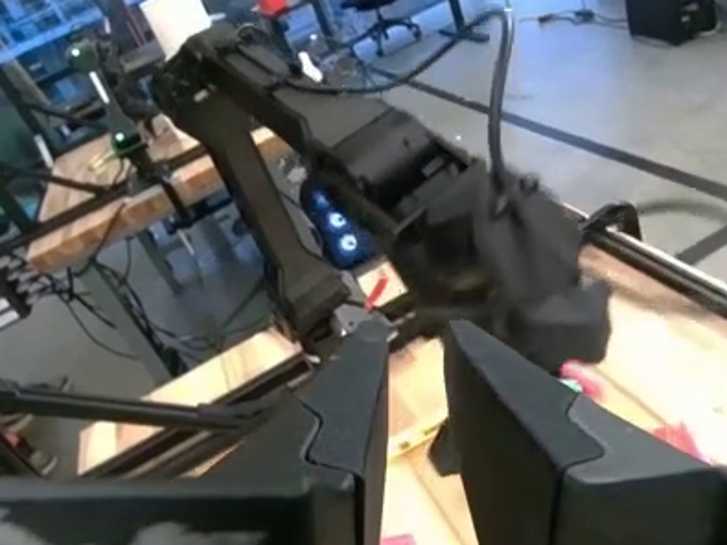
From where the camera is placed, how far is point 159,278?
2915mm

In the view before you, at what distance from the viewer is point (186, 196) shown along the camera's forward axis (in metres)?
1.585

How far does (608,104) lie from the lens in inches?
118.01

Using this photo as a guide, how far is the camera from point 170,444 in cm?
74.7

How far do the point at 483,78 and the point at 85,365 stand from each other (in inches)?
114.76

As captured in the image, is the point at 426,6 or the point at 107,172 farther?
the point at 426,6

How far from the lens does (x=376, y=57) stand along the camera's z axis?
5021 mm

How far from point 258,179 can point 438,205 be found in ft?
0.955

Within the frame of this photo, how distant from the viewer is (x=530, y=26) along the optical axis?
440.7cm

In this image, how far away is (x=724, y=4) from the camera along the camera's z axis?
10.629 ft

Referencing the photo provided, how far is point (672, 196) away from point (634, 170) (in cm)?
27.3

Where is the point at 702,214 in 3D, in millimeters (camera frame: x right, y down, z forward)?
(1177, -202, 2051)

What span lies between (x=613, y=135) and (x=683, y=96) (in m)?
0.428

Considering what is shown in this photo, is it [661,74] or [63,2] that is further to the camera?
[63,2]

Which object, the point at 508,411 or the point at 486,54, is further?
the point at 486,54

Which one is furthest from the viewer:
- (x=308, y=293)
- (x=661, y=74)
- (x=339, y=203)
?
(x=661, y=74)

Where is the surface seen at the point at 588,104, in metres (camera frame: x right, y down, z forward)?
(1.172, -0.879, 3.074)

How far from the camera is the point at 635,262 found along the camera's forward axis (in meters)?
0.721

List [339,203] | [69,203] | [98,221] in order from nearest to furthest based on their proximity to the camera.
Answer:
1. [339,203]
2. [98,221]
3. [69,203]

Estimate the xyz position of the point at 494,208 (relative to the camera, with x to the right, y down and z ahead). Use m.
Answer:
(0.074, -0.036, 0.339)

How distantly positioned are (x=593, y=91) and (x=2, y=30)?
12.349 feet

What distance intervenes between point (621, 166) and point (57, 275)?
2.154 meters

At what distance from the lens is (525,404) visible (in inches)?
2.94
